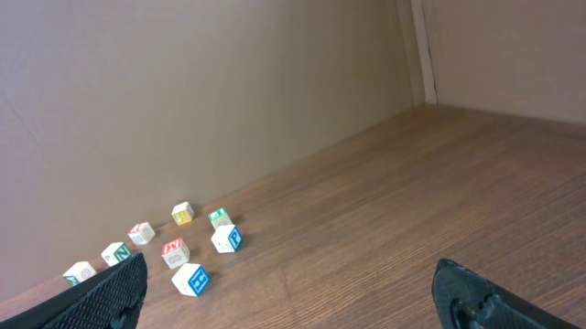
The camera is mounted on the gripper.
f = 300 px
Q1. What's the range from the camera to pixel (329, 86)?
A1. Roughly 63.3 centimetres.

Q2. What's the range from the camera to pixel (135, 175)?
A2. Roughly 57.4 centimetres.

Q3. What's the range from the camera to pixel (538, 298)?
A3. Roughly 24.4 centimetres.

